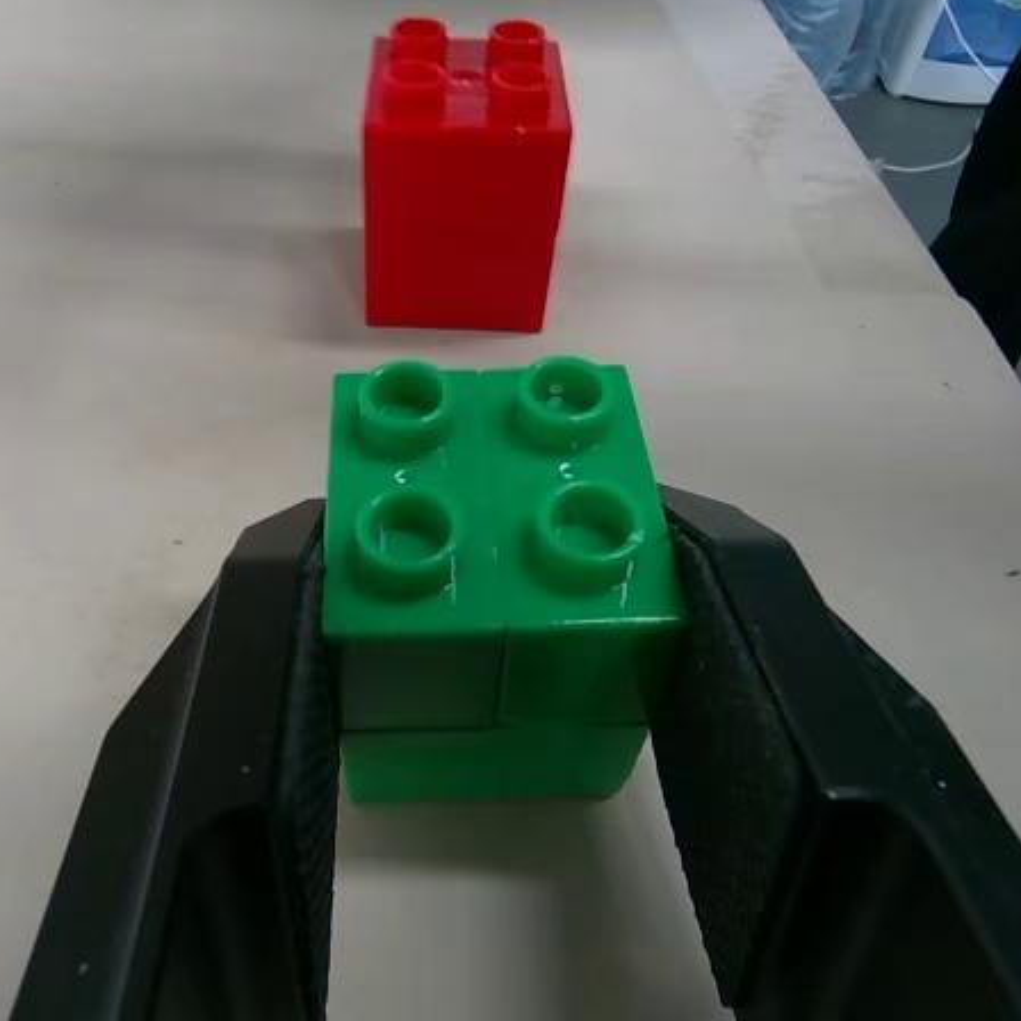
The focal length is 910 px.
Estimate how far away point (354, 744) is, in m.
0.092
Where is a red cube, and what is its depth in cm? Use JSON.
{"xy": [470, 126], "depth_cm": 12.9}
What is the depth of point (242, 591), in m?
0.077
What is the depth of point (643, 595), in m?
0.080
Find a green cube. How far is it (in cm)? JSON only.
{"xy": [413, 598], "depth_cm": 8.0}
